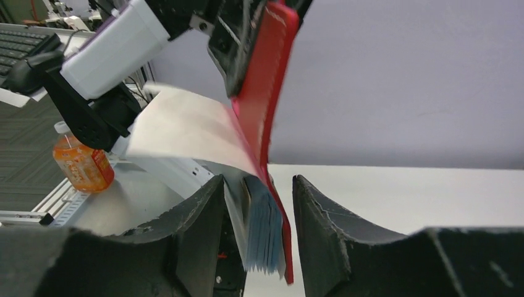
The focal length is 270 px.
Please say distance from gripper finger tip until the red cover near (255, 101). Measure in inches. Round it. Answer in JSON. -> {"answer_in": 2}
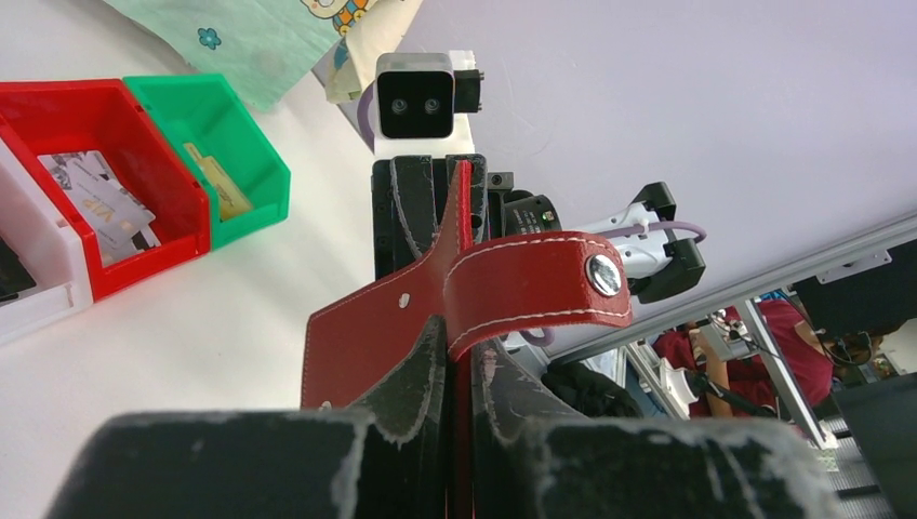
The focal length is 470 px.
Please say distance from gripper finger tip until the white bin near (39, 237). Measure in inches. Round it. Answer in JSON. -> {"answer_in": 15}
